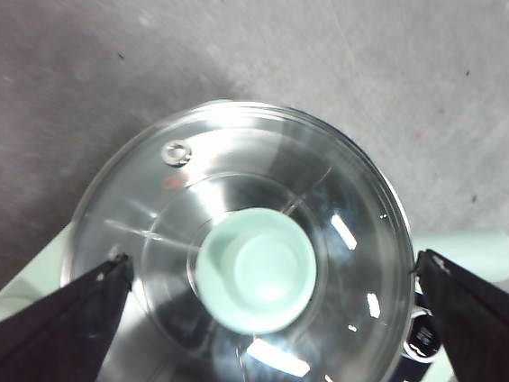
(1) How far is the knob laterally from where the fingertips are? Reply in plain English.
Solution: The sideways correction needed to align the end effector with the knob is 0.8 cm left.
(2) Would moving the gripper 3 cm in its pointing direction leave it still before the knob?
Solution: no
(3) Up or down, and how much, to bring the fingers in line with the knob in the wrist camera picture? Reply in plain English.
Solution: Relative to where the jaws point in the wrist view, the knob is 1.3 cm down.
